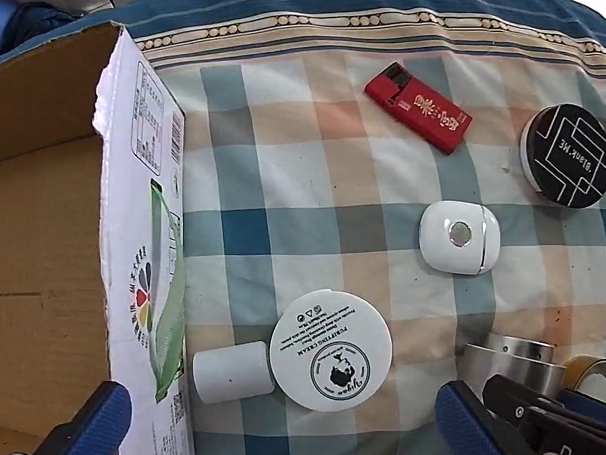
Question: From this camera angle, which side of the round white cream jar at <331, 350> should you avoid searching to find the small white tube at <232, 371>: left or right?
Answer: Right

Question: Where would the red flat box at <418, 107> land, bottom or top, once the image is given a quarter-turn clockwise?
Answer: Bottom

